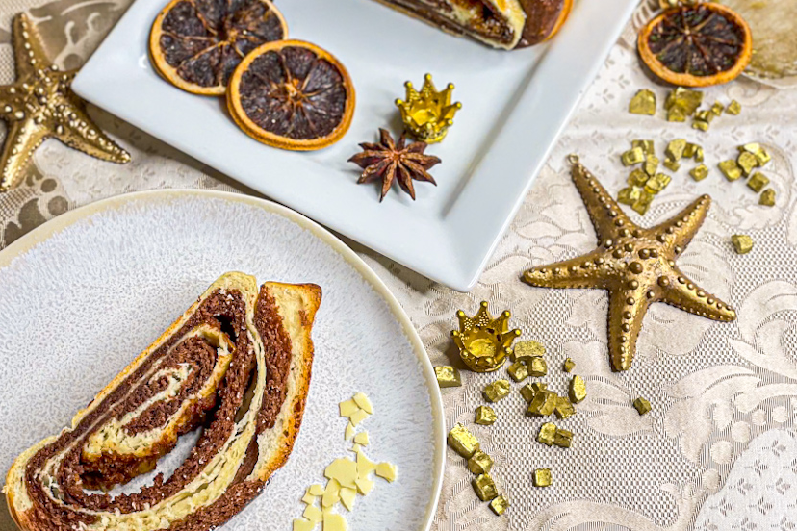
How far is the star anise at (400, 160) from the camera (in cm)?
51.1
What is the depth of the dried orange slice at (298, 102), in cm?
52.1
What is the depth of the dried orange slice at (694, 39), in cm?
54.8
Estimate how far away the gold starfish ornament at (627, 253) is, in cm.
50.1
